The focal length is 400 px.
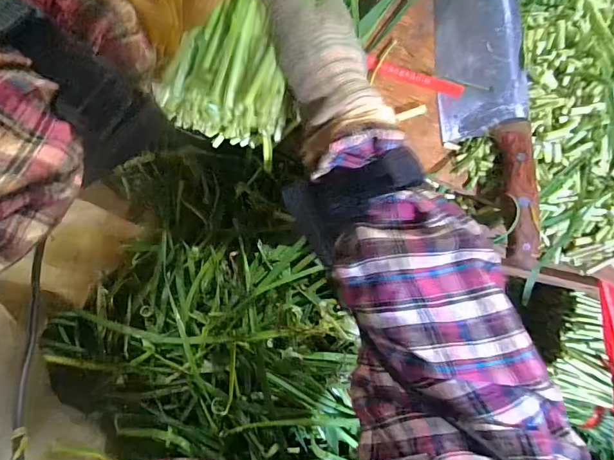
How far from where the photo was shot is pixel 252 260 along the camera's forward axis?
0.417 m

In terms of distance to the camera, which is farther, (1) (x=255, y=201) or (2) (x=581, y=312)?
(2) (x=581, y=312)

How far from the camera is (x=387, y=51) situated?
1.258ft

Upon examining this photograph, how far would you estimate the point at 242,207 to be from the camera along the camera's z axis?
1.413ft

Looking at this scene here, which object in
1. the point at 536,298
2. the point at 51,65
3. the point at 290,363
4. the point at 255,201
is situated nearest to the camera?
the point at 51,65

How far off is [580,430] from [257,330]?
1.898 ft

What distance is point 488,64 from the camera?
1.282ft

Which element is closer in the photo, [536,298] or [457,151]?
[457,151]

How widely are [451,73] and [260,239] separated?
244mm

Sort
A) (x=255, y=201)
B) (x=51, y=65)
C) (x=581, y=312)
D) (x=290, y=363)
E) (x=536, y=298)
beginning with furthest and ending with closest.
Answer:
(x=536, y=298), (x=581, y=312), (x=255, y=201), (x=290, y=363), (x=51, y=65)

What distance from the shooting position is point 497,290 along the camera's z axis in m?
0.241

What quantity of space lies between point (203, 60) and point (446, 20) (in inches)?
9.96

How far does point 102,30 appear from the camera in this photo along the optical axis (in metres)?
0.167

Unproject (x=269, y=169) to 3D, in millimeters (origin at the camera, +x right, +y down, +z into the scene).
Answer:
(-35, -53, 346)

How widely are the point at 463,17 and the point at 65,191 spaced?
386 millimetres

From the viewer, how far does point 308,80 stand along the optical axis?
0.252m

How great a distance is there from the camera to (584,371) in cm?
59.7

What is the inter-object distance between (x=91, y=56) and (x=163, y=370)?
12.28 inches

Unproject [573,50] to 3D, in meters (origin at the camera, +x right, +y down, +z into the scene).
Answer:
(0.235, -0.162, 0.387)

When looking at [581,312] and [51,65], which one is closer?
[51,65]

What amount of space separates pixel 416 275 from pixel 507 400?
77 mm

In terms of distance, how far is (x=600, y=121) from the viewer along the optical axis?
1.303 feet

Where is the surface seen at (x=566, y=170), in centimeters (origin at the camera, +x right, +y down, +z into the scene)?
(23.7, -5.7, 40.4)
